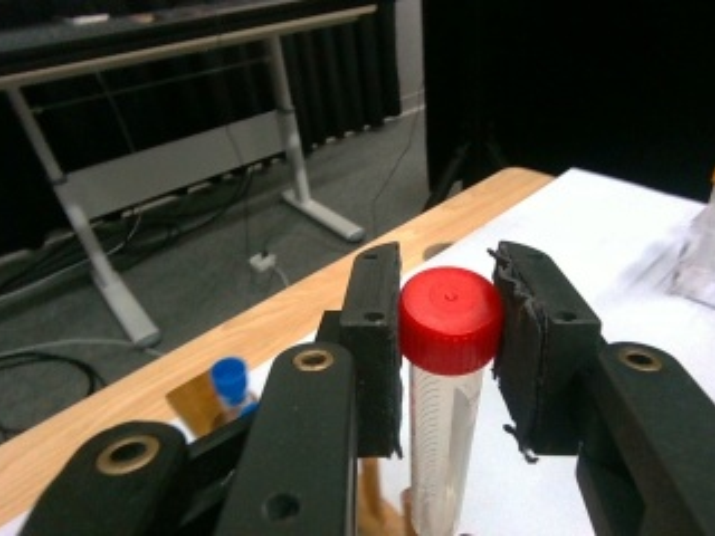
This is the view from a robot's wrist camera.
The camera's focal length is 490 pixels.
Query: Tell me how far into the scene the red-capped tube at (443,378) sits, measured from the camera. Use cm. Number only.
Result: 8.6
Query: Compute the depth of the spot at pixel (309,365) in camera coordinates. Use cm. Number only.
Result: 7.2
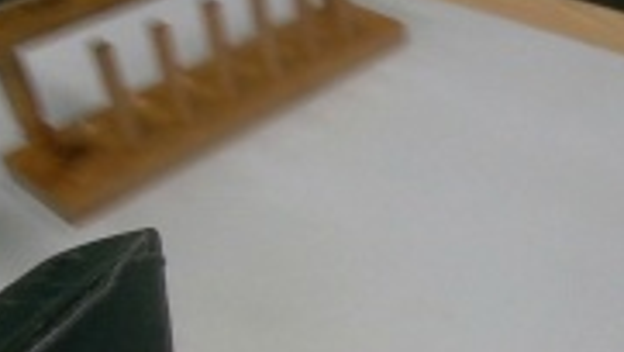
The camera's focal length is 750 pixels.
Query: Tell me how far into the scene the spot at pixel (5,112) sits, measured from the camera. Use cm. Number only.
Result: 48.6
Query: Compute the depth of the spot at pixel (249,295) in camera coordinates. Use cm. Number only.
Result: 32.9
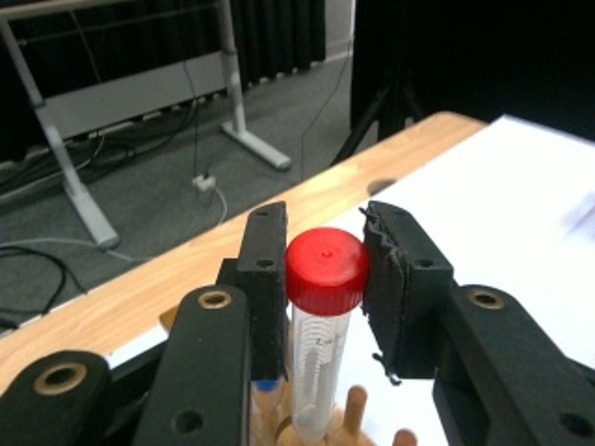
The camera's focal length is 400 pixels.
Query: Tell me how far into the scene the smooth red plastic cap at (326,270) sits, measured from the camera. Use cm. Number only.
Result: 8.7
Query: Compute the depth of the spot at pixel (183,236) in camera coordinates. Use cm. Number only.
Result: 137.0
